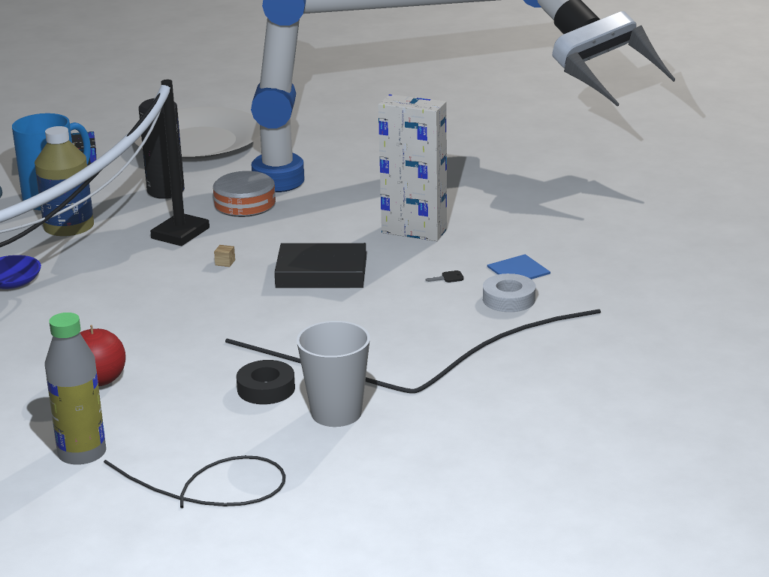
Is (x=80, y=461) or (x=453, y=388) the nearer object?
(x=80, y=461)

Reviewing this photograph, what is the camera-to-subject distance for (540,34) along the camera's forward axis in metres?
2.80

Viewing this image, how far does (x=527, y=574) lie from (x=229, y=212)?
85.9 centimetres

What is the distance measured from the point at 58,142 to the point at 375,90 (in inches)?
26.08

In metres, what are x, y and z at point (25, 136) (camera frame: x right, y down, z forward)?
(-0.487, -0.207, 2.141)

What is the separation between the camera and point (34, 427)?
5.574 ft

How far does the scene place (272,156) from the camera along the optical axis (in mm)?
2213

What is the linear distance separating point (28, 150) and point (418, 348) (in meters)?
0.67

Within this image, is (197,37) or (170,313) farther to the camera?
(197,37)

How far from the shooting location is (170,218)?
212.3 centimetres

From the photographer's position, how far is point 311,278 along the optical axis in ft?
6.43

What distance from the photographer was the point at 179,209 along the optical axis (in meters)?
2.09

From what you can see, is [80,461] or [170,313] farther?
[170,313]

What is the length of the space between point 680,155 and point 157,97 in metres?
0.79

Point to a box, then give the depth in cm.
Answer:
(321, 265), 197.1 cm

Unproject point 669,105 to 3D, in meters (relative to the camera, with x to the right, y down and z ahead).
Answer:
(0.450, -0.288, 2.485)

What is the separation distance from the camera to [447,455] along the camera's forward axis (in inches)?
64.28

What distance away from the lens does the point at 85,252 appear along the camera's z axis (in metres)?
2.07
